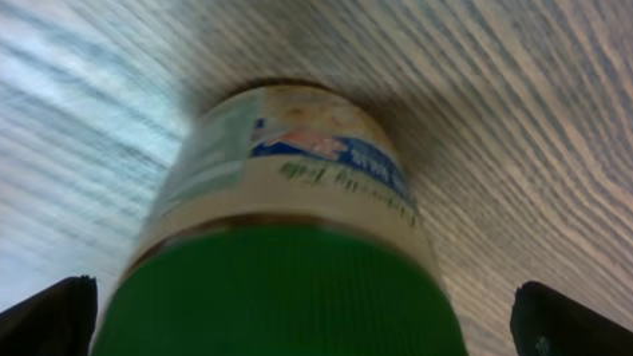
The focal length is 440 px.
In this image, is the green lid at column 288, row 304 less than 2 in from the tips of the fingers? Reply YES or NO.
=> YES
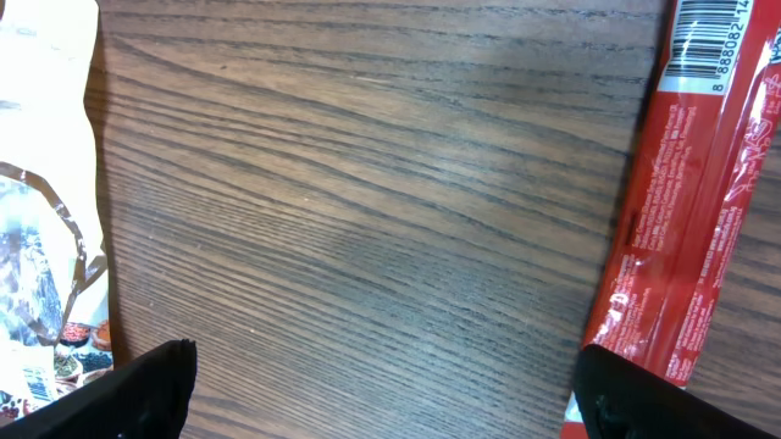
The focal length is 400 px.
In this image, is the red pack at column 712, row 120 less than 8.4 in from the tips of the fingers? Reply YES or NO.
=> YES
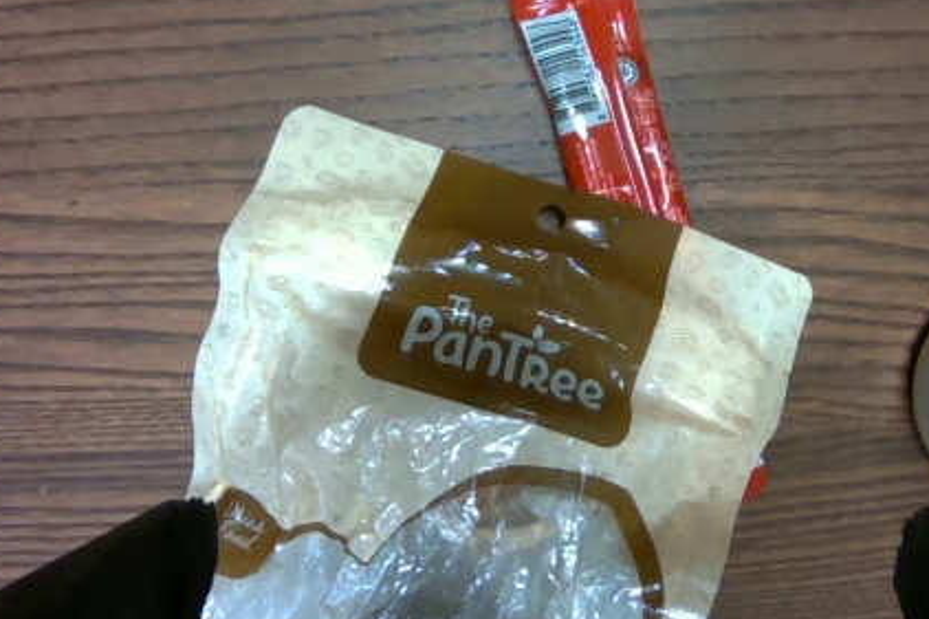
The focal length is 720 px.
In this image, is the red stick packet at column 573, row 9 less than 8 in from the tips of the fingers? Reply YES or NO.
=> YES
